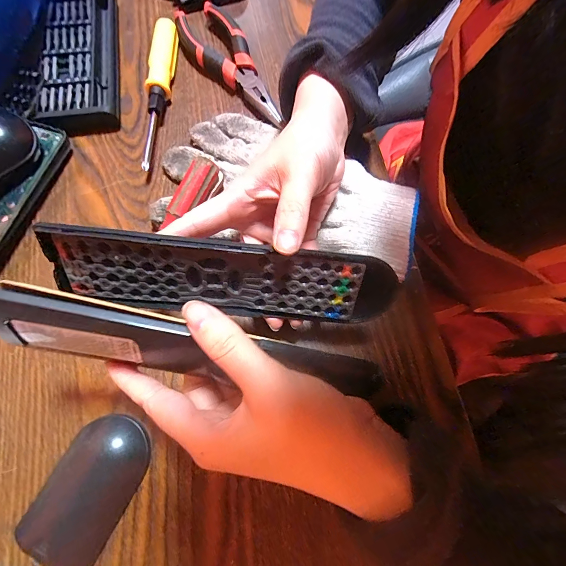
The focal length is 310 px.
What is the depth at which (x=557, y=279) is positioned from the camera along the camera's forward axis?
0.657 feet

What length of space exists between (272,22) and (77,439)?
0.402 meters

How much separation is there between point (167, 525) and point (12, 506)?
9.2 cm

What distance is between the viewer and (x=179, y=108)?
28.7 cm

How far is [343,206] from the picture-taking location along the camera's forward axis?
245 mm

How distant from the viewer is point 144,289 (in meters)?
0.184

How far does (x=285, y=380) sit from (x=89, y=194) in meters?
0.229

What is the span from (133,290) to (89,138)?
6.72 inches

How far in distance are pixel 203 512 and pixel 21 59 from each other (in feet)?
1.249

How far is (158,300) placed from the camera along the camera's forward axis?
0.621 ft

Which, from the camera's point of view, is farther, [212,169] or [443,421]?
[212,169]

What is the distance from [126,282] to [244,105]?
0.655ft

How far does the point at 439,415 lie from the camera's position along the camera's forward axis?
0.201 metres

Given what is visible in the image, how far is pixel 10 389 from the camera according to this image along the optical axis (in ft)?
0.657

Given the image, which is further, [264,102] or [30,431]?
[264,102]

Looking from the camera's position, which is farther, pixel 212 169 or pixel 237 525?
pixel 212 169

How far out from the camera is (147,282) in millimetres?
181

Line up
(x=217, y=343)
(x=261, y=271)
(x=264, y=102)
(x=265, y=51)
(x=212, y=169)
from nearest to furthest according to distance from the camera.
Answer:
(x=217, y=343)
(x=261, y=271)
(x=212, y=169)
(x=264, y=102)
(x=265, y=51)

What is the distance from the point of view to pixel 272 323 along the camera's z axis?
0.199 meters

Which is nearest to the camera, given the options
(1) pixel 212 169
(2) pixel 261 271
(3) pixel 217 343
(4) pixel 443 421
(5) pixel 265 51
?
(3) pixel 217 343

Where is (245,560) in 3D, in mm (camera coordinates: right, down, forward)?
(-22, 161, 173)

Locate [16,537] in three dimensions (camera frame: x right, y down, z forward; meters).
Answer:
(-0.148, 0.142, 0.169)

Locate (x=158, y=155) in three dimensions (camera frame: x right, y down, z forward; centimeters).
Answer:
(-10.5, -10.6, 26.7)
